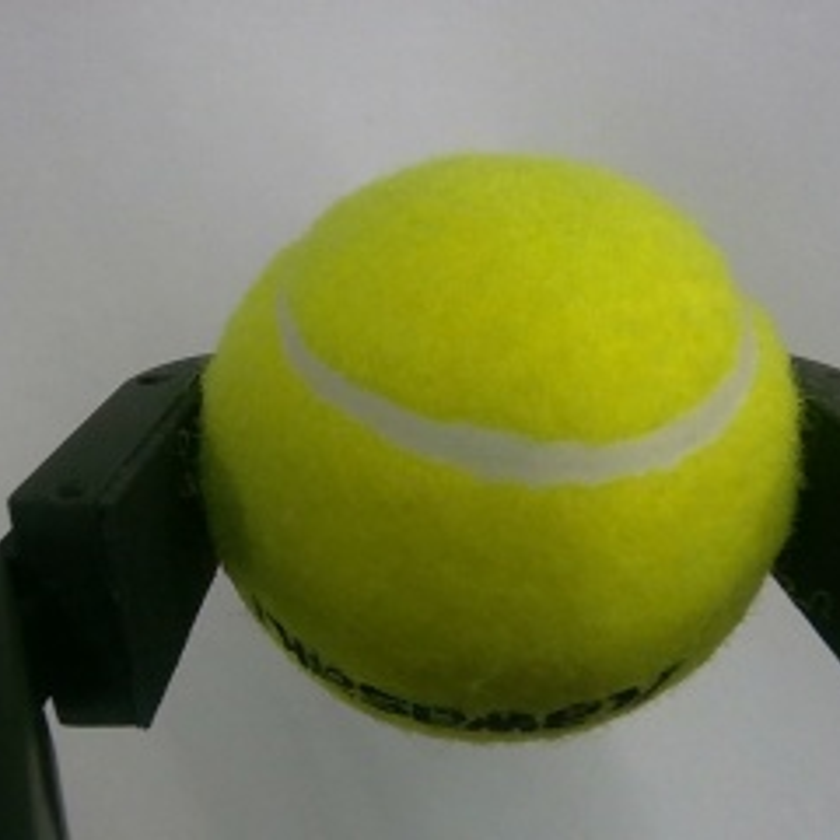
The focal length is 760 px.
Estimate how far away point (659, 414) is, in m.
0.07
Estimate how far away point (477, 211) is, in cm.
7.9
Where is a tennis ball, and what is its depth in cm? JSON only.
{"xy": [498, 453], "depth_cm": 6.7}
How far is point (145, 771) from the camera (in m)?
0.23
